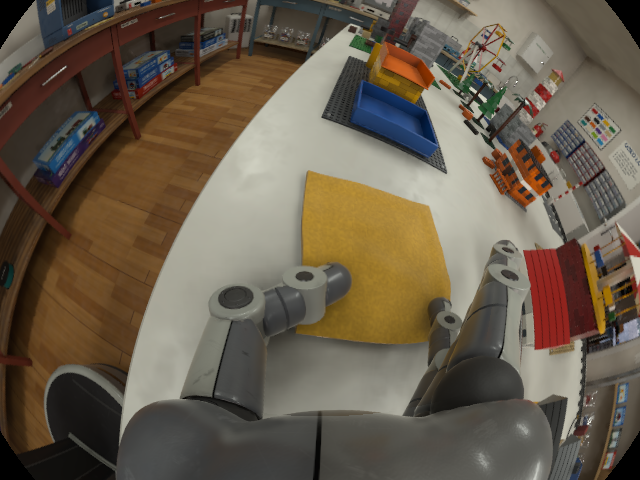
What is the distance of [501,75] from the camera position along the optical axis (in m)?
1.695

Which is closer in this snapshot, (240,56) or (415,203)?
(415,203)

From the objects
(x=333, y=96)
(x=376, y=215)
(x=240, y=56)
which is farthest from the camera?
(x=240, y=56)

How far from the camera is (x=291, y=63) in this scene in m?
2.006

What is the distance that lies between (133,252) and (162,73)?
1.316 metres

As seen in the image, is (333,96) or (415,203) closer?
(415,203)

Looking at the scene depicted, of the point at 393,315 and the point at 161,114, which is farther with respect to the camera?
the point at 161,114

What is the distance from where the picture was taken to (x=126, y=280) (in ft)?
2.425

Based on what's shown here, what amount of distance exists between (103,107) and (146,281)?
1340mm

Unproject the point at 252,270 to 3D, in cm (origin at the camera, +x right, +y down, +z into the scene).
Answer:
(-4.7, 2.1, 15.0)

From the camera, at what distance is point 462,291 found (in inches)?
7.67

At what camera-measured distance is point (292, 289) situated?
0.378 ft

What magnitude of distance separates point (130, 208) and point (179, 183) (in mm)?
311

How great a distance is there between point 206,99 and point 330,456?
6.516 ft

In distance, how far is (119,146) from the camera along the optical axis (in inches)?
39.16

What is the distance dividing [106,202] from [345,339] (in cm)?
142.0

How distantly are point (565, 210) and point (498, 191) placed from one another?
226.6cm

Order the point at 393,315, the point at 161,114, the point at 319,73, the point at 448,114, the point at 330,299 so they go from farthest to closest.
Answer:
the point at 161,114 > the point at 448,114 > the point at 319,73 > the point at 393,315 > the point at 330,299

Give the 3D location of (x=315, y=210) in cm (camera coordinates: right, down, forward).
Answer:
(-0.4, -2.4, 18.0)

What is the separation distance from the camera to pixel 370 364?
0.142 m

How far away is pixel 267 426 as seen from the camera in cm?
2.7

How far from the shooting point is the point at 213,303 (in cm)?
9.5

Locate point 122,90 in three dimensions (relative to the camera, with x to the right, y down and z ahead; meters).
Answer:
(-1.120, -0.848, 0.709)
